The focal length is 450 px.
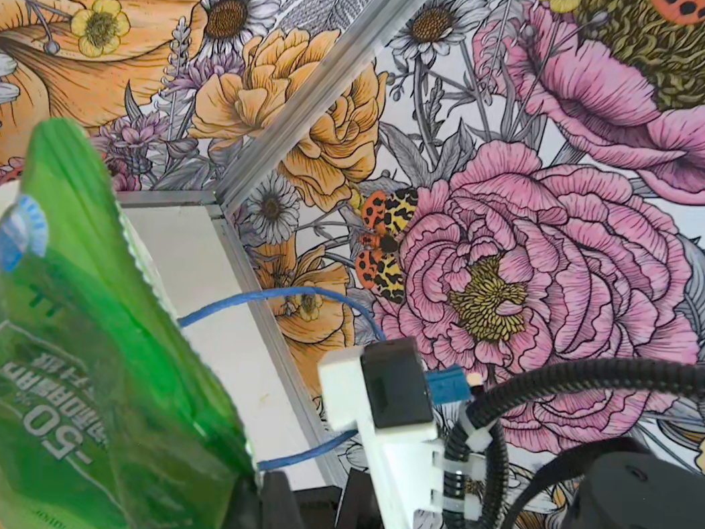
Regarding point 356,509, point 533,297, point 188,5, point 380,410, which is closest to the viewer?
point 380,410

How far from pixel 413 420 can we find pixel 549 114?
1.492ft

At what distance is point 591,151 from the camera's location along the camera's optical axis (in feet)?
1.766

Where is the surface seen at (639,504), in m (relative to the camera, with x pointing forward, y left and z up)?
(0.177, -0.093, -0.075)

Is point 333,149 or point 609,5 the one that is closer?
point 609,5

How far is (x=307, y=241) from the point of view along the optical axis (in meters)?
0.757

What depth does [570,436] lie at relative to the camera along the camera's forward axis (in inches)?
23.12

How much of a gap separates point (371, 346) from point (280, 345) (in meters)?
0.590

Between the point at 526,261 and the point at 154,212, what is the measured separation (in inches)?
20.48

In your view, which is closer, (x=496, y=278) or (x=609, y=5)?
(x=609, y=5)

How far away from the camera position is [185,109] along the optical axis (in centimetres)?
58.3

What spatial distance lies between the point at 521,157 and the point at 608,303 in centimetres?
17.4

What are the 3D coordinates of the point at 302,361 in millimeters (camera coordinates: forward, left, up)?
(793, 95, -156)

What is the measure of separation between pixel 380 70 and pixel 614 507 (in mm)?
584

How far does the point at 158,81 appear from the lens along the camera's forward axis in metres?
0.509

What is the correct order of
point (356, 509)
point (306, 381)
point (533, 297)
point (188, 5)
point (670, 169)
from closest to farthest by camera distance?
point (356, 509) < point (188, 5) < point (670, 169) < point (533, 297) < point (306, 381)

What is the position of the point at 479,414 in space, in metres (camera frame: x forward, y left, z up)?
(0.207, -0.050, -0.058)

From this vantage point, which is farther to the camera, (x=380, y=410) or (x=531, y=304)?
(x=531, y=304)

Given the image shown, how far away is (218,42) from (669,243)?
51.9cm

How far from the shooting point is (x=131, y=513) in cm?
9.8

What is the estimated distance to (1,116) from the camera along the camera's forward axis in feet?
1.375

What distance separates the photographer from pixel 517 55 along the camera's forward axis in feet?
1.842

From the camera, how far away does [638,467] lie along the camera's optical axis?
0.193 metres
